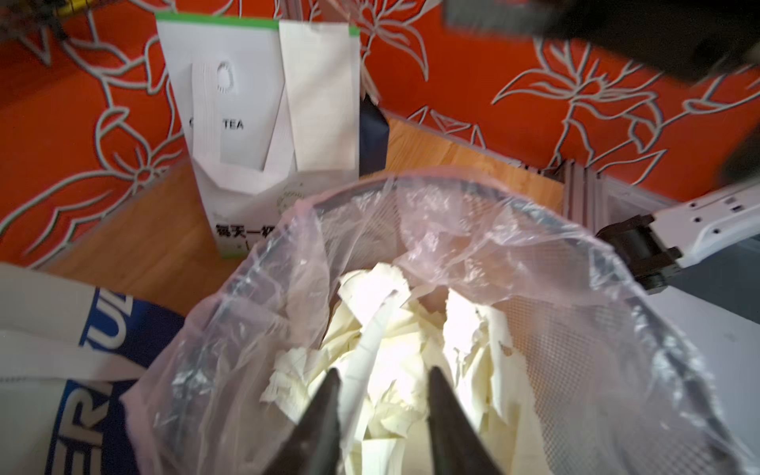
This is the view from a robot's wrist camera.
Ignoring left-right and up-down, how far ahead of the fingers along the tool axis is the torn white paper scraps at (395,329)?

Roughly 3.9 inches.

The gripper needs to line up with the torn white paper scraps at (395,329); what side-to-side move does that take?

Right 0.3 inches.

